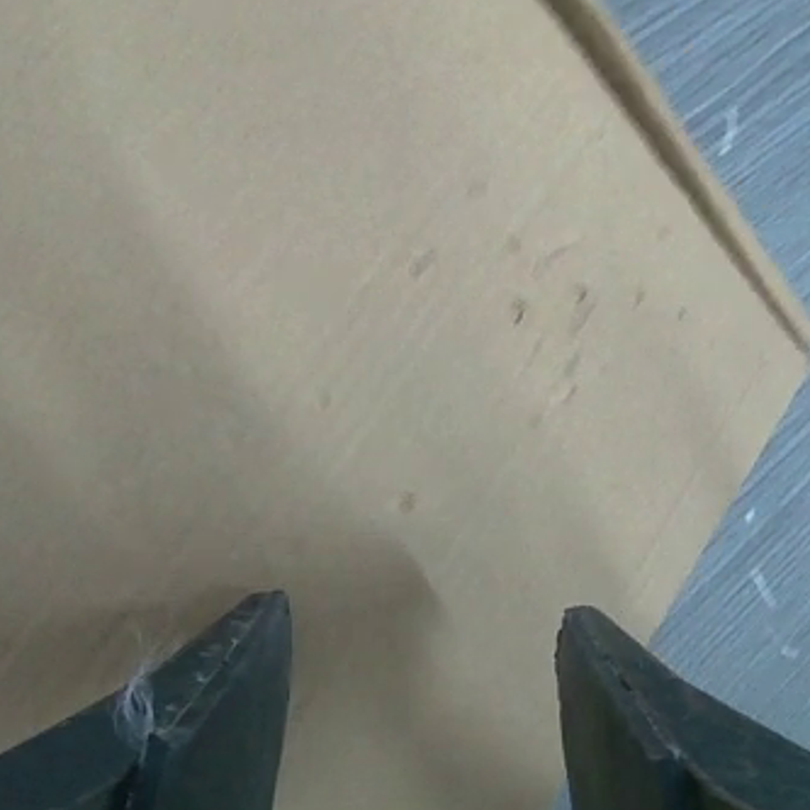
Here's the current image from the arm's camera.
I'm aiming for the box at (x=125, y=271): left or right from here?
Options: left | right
left
